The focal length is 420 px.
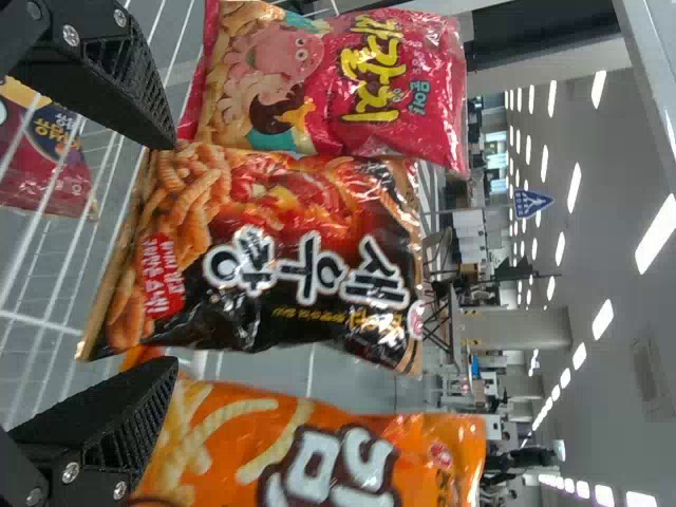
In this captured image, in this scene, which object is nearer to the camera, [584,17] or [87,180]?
[87,180]

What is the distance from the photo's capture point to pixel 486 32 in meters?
2.020

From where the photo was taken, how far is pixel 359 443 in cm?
22.0

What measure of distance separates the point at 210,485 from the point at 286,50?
302 mm

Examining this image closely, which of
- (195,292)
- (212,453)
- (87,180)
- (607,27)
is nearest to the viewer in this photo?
(212,453)

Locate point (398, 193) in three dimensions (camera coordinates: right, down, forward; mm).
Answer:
(40, -42, 302)

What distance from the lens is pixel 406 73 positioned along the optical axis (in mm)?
327

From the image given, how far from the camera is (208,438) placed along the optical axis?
21.7cm

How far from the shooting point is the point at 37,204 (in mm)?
362

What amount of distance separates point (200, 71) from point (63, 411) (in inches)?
12.20

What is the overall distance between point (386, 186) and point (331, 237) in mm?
59

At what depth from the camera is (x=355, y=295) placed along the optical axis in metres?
0.264

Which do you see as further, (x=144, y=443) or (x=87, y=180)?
(x=87, y=180)

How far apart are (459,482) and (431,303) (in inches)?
196.74

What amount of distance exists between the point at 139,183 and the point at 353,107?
0.166m

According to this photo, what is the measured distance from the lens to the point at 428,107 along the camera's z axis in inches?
12.57

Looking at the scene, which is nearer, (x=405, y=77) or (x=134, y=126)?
(x=134, y=126)

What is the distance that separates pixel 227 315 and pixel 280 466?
0.090 metres

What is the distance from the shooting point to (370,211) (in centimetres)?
28.3

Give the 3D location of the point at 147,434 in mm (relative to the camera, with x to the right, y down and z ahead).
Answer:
(-64, 60, 135)

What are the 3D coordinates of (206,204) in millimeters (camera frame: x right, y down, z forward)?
(-86, -29, 262)

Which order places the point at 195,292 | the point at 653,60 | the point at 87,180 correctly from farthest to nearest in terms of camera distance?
the point at 87,180
the point at 653,60
the point at 195,292

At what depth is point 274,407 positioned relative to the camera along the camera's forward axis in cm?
23.4
